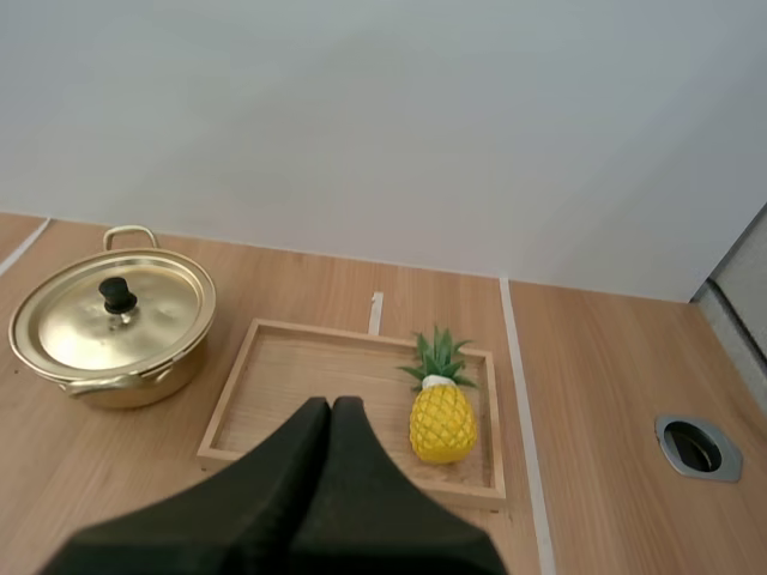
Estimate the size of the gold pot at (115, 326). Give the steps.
True size: about 16.8 cm
Edge pixels: (54, 274), (194, 373)
Size in pixels = sqrt((194 - 54)^2 + (373 - 274)^2) = 171 px
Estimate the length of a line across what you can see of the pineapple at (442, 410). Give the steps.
True size: about 10.5 cm
Edge pixels: (432, 345), (450, 462)
Size in pixels = sqrt((450 - 432)^2 + (462 - 345)^2) = 118 px
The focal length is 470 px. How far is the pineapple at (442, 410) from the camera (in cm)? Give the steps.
Distance = focal length * true size / size in pixels = 470 * 10.5 / 118 = 41.8 cm
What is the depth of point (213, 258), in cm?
59.7
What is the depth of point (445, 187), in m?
0.536
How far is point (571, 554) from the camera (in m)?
0.379
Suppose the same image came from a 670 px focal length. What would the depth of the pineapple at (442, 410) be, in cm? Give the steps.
Distance = focal length * true size / size in pixels = 670 * 10.5 / 118 = 59.6 cm
